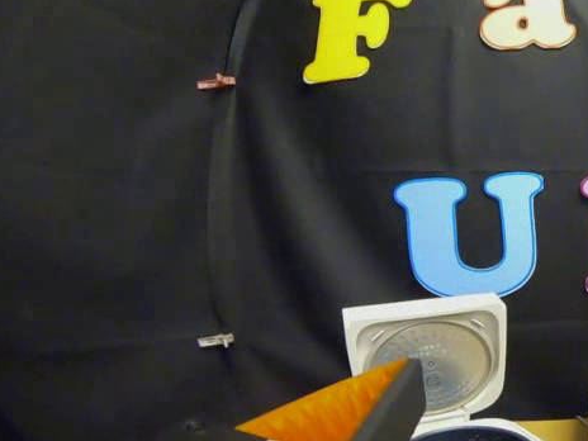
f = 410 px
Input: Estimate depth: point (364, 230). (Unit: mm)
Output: about 927 millimetres
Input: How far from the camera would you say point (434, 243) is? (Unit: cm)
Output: about 85 centimetres
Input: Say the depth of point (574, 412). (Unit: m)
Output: about 0.69 metres
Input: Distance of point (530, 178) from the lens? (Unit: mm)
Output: about 739 millimetres
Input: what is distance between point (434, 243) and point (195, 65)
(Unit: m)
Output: about 0.83 metres
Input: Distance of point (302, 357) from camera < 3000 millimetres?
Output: yes
